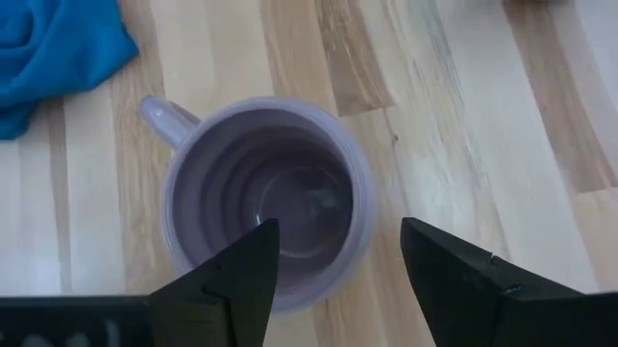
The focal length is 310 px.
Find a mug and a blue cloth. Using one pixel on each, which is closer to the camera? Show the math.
Mug: pixel (268, 163), depth ≈ 18.3 cm
Blue cloth: pixel (68, 43), depth ≈ 24.9 cm
Depths: 18.3 < 24.9
Answer: mug
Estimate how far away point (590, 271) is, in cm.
18.9
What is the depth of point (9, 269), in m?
0.242
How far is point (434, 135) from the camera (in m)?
0.216
